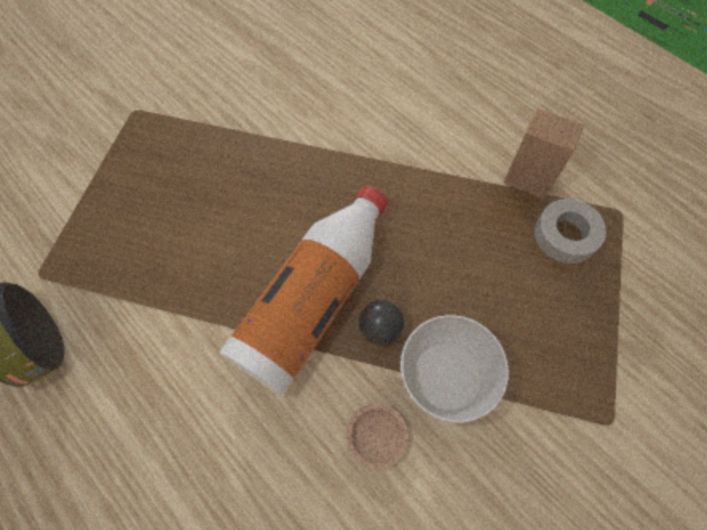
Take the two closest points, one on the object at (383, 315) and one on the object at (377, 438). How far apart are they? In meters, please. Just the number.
0.05
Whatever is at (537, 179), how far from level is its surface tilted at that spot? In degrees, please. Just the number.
90
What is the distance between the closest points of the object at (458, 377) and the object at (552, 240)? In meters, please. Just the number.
0.12
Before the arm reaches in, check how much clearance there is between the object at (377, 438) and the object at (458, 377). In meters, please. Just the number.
0.02
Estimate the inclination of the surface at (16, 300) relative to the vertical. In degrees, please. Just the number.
0
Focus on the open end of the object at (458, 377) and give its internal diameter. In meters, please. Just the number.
0.08
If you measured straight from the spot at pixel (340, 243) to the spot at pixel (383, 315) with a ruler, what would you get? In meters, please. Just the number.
0.07
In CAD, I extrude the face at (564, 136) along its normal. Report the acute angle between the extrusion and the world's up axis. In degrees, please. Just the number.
1
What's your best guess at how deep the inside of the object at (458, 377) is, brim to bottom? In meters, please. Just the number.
0.04
